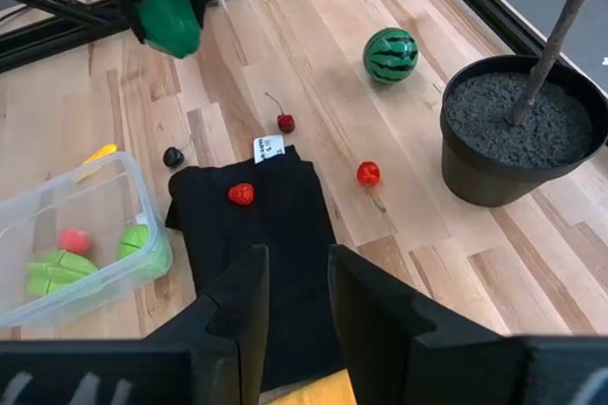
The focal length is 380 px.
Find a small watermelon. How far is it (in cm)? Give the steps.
Pixel: (390, 55)
Edge pixels: (363, 55), (418, 55)
Size in the image = 418 − 363 = 55 px
Actual size ≈ 6.1 cm
Distance = focal length × actual size / size in the image = 380 × 6.1 / 55 = 42.1 cm
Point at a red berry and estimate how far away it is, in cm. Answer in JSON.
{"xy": [240, 194], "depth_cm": 39.9}
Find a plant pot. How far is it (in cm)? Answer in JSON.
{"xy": [524, 124], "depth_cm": 31.4}
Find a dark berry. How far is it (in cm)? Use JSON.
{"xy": [173, 156], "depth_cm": 44.9}
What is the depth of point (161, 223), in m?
0.42
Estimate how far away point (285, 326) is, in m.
0.33
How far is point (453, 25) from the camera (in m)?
0.50
